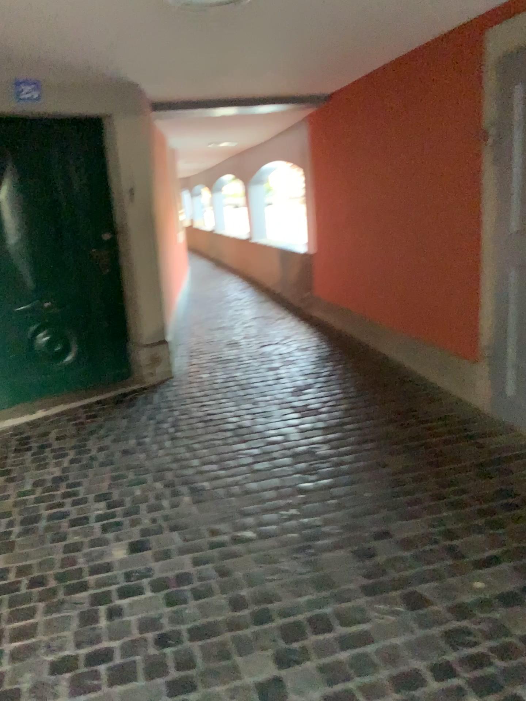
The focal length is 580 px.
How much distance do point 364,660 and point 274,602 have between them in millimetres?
370

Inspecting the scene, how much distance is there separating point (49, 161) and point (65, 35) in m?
1.33

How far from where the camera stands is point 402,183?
396cm

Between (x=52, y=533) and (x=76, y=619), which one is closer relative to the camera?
(x=76, y=619)

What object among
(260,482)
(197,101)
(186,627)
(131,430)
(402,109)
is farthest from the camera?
(197,101)

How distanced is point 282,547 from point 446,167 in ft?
7.95

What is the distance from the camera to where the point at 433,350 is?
3.87 m

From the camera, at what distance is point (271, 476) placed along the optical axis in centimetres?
277

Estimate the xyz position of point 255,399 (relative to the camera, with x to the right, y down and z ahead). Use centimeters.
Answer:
(-5, 37, 375)

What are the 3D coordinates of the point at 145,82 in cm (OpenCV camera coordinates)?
(-78, -175, 388)

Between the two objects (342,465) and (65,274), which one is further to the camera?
(65,274)

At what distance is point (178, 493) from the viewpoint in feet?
8.81

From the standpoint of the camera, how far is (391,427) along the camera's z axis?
322 cm

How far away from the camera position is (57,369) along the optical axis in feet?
13.4

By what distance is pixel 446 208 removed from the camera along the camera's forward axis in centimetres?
348

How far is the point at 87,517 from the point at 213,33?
229cm

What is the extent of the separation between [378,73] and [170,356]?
8.79 ft

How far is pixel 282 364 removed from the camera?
14.6ft

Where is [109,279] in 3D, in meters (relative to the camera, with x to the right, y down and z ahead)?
(-1.11, -0.46, 4.21)

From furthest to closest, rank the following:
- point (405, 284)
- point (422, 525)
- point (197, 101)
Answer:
point (197, 101) > point (405, 284) > point (422, 525)

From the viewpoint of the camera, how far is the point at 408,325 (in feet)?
13.7

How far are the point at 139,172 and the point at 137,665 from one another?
10.8 ft

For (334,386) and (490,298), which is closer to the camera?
(490,298)
